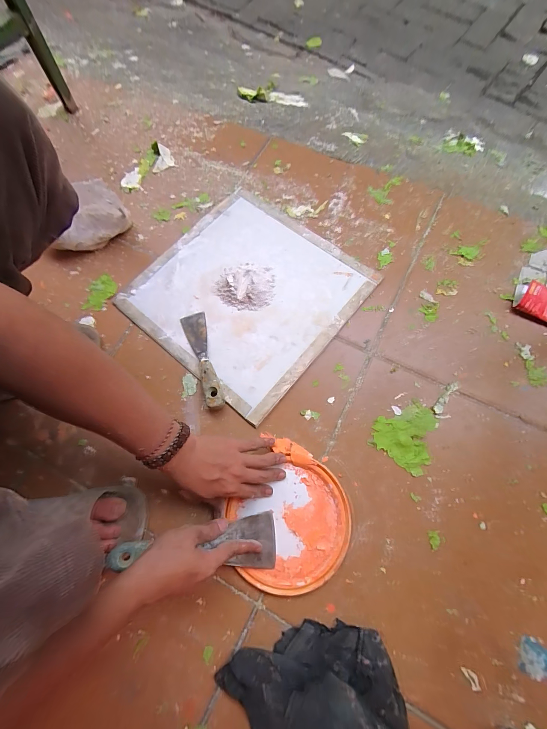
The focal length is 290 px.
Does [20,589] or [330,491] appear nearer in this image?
[20,589]

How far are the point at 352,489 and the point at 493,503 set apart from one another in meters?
0.197

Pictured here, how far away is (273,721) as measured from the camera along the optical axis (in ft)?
1.100

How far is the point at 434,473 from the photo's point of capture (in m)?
0.424

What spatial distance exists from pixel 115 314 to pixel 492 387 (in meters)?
0.665

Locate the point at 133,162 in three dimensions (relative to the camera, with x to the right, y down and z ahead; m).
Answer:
(-0.330, -0.477, 0.681)

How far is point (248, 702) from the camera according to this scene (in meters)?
0.342

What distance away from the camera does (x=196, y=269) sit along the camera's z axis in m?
0.550

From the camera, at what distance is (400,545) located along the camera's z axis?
397mm

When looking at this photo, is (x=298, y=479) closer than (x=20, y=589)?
No

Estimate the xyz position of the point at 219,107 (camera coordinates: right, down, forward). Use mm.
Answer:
(-144, -686, 770)

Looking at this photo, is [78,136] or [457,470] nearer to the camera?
[457,470]

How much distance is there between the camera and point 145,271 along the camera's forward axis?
1.820 feet

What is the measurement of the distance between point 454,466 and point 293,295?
371 mm

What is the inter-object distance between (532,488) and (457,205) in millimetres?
541

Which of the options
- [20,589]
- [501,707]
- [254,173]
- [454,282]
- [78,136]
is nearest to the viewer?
[20,589]

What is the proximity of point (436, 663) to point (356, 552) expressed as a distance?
0.146 metres

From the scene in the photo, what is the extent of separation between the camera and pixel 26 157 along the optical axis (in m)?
0.246

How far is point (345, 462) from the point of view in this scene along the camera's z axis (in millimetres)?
434

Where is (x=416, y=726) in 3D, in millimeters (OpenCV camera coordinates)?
(169, 428, 340)

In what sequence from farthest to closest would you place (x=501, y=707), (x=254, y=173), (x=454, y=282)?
(x=254, y=173) → (x=454, y=282) → (x=501, y=707)

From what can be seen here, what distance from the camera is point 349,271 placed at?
0.539 m

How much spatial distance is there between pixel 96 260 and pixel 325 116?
74.6 cm
